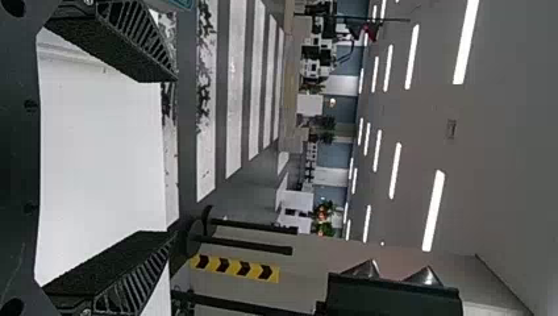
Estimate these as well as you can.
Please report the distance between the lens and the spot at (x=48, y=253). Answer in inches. 13.9
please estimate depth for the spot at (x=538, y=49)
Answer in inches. 89.7
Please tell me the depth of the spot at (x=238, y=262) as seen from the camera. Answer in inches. 96.4
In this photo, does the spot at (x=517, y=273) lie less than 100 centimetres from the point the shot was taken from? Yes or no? no
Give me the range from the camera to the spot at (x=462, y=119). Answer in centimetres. 342.3
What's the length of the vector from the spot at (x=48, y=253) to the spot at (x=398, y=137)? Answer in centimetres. 671.3
